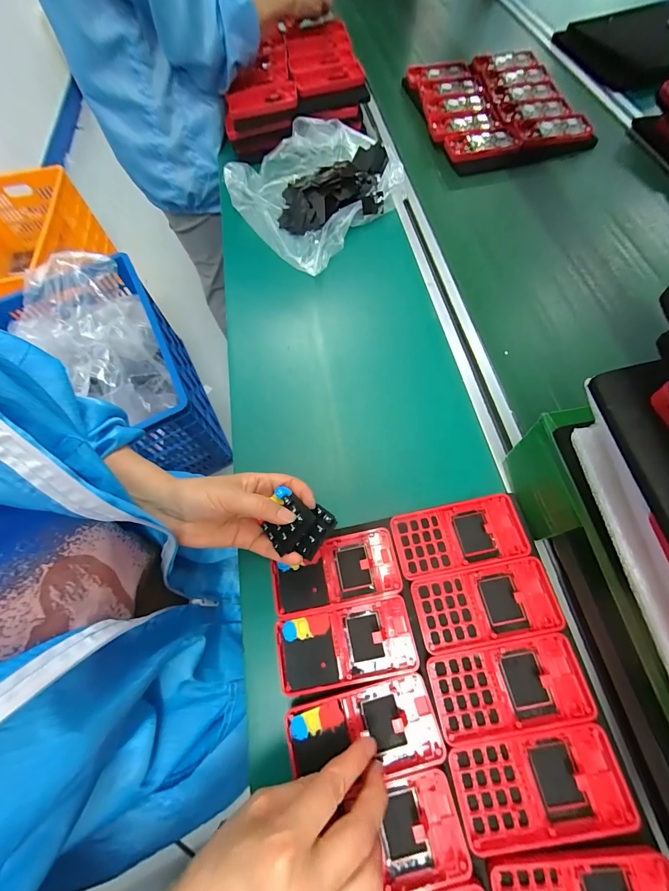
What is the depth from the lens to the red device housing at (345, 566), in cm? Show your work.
Edge pixels: (272, 583), (397, 558)
True span parallel to the image plane ~ 12.4 cm
Apparent span = sqrt((397 - 272)**2 + (583 - 558)**2) = 127 px
Focal length ~ 340 px
Depth = focal length * true span / apparent span = 340 * 12.4 / 127 = 33.2 cm
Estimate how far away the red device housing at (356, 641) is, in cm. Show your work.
Edge pixels: (278, 663), (412, 630)
True span parallel to the image plane ~ 12.5 cm
Apparent span = sqrt((412 - 278)**2 + (663 - 630)**2) = 138 px
Depth = focal length * true span / apparent span = 340 * 12.5 / 138 = 30.8 cm
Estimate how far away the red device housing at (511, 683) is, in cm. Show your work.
Edge pixels: (433, 702), (582, 673)
True span parallel to the image plane ~ 12.7 cm
Apparent span = sqrt((582 - 433)**2 + (702 - 673)**2) = 152 px
Depth = focal length * true span / apparent span = 340 * 12.7 / 152 = 28.4 cm
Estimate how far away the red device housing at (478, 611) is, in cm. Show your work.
Edge pixels: (416, 618), (553, 592)
True span parallel to the image plane ~ 12.7 cm
Apparent span = sqrt((553 - 416)**2 + (618 - 592)**2) = 139 px
Depth = focal length * true span / apparent span = 340 * 12.7 / 139 = 31.1 cm
